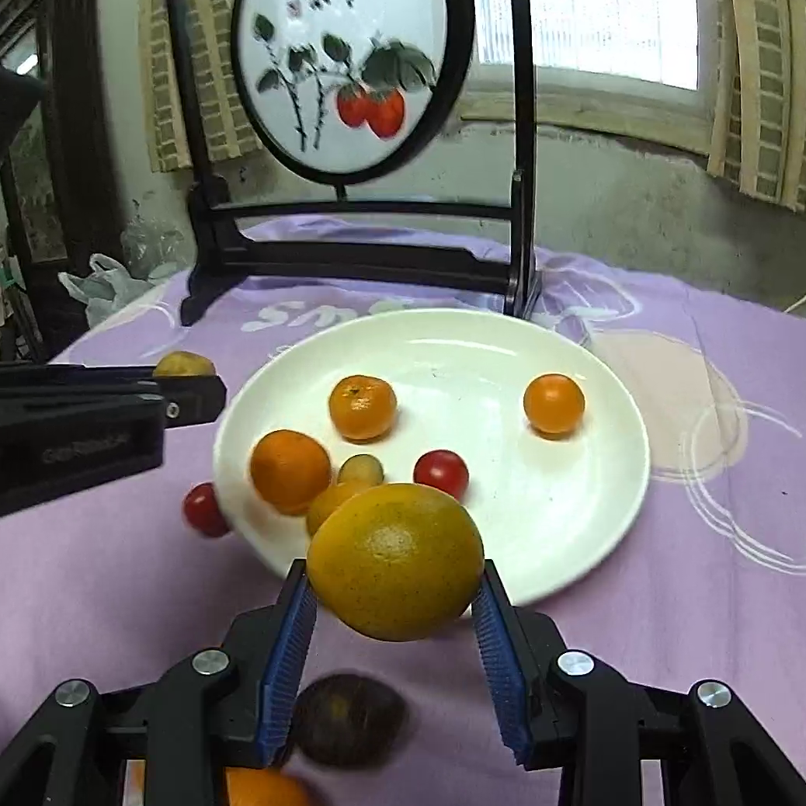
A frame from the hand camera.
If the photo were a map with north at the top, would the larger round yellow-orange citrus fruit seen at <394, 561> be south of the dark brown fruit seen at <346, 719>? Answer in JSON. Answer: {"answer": "no"}
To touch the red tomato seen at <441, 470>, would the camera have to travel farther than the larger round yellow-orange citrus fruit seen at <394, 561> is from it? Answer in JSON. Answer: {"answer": "yes"}
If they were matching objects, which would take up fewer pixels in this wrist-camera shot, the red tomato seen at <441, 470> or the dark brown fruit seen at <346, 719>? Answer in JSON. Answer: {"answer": "the red tomato"}
